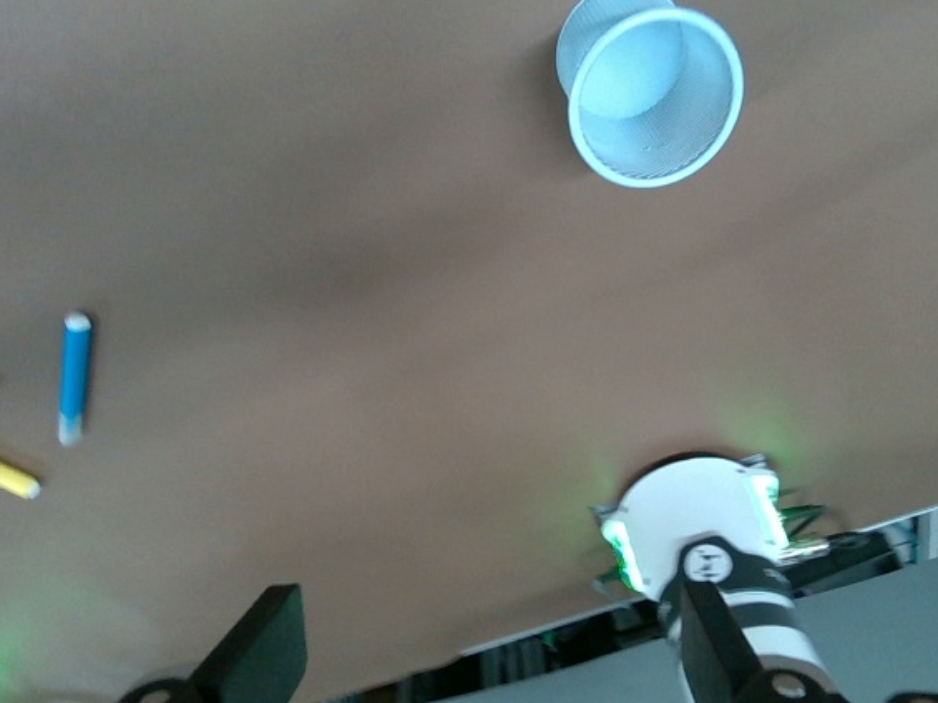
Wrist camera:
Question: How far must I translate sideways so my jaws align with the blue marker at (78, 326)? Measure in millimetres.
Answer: 318 millimetres left.

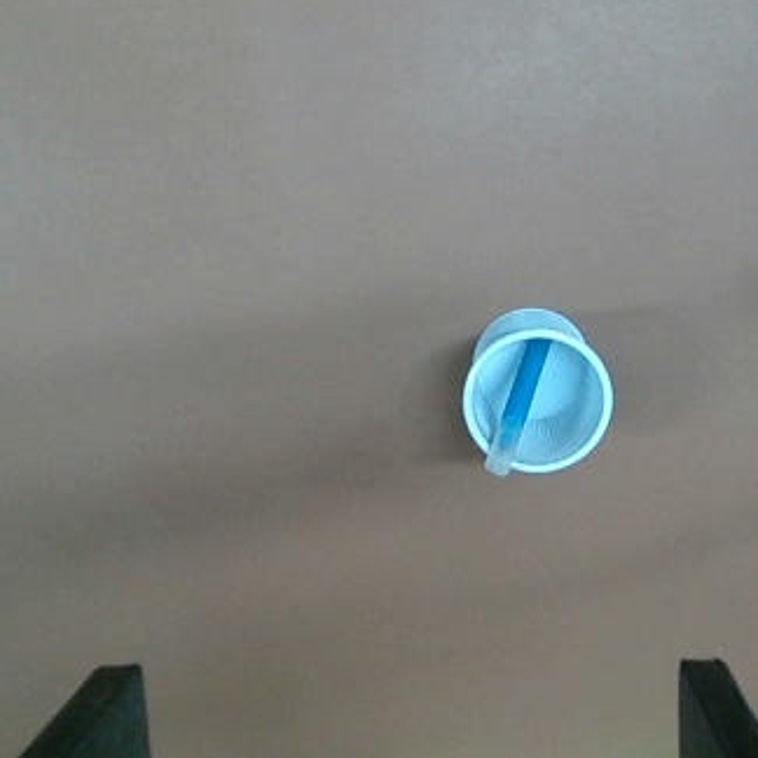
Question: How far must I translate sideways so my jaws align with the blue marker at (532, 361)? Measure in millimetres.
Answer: 53 millimetres right.

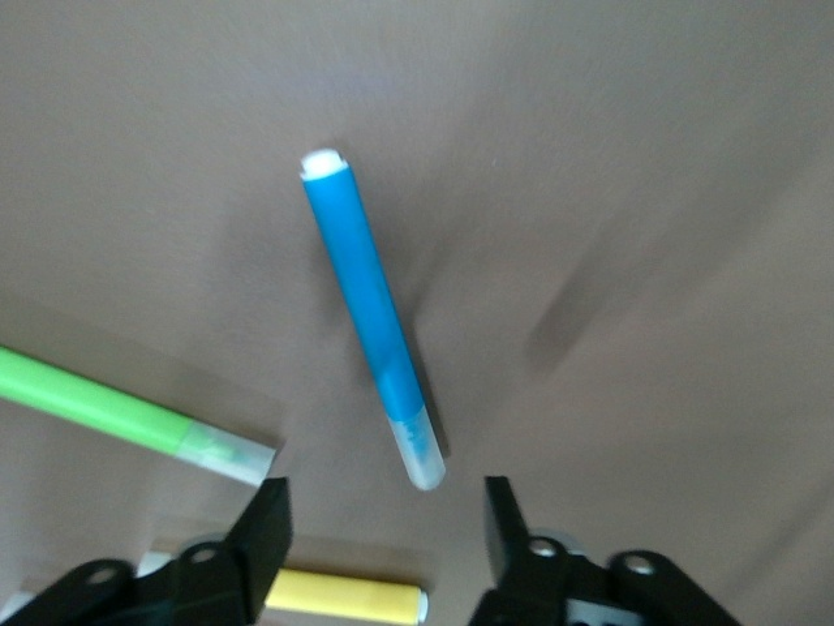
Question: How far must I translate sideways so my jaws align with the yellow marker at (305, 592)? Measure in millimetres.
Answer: 40 millimetres left.

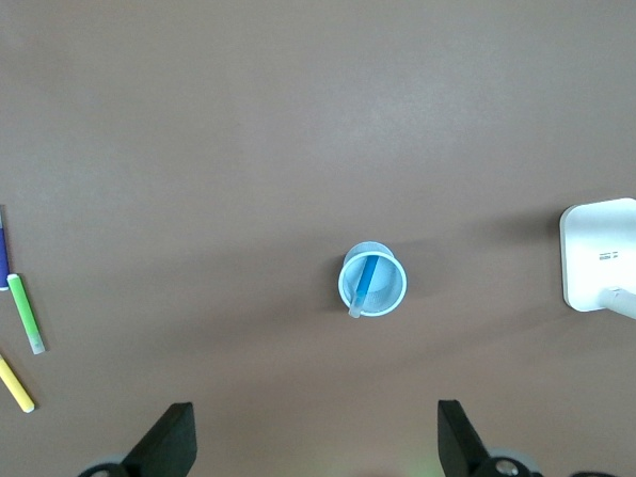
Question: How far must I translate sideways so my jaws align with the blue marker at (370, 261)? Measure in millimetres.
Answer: 53 millimetres right.

